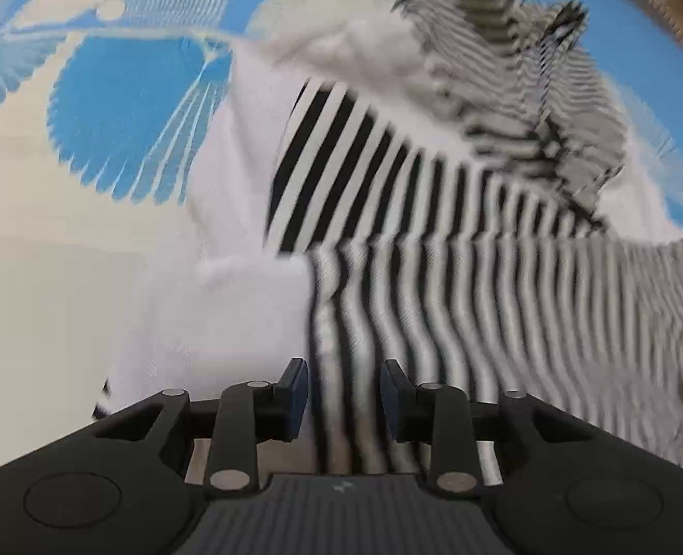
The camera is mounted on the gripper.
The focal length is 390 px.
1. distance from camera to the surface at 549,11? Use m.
Approx. 0.309 m
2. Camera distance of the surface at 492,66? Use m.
Approx. 0.279 m
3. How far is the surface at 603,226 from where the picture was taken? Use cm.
Approx. 26.1 cm
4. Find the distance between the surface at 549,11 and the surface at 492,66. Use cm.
Approx. 15.9 cm
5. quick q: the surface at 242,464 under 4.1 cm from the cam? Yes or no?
No
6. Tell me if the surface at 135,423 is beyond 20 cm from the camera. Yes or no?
No
